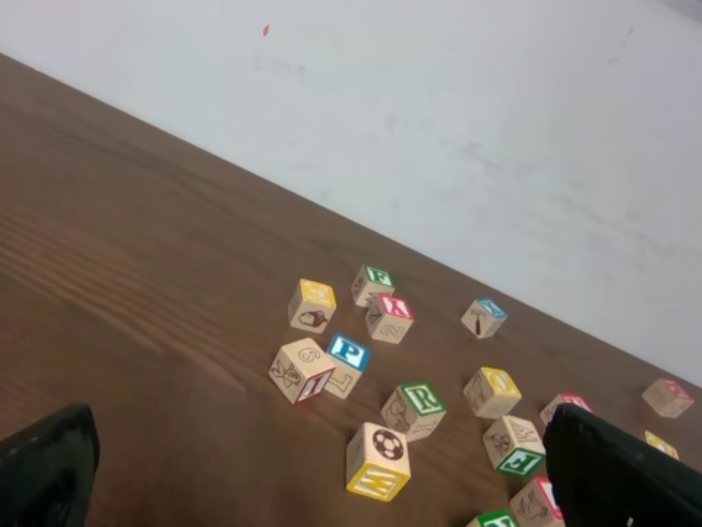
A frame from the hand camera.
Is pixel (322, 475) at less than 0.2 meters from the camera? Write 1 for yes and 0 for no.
0

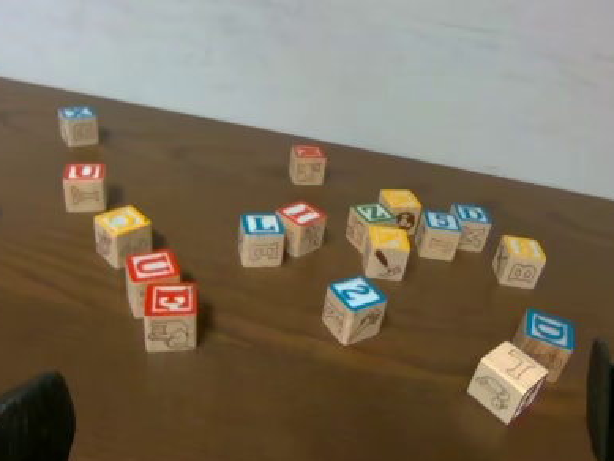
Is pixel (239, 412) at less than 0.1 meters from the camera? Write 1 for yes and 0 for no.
0

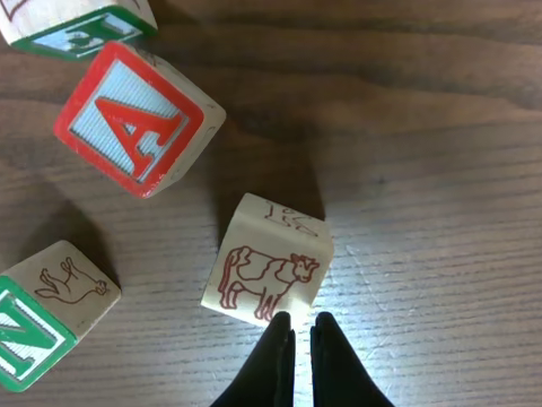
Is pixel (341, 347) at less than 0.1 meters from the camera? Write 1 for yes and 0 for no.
1

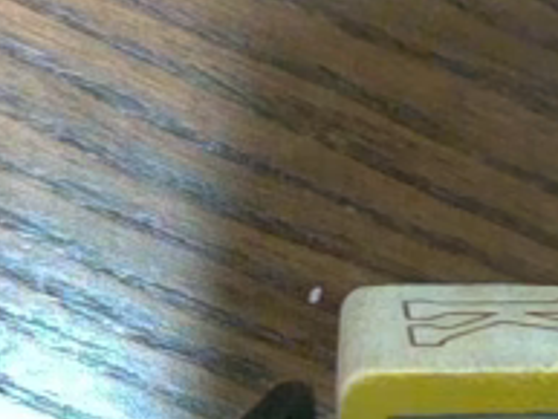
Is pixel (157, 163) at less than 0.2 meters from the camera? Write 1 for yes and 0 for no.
1

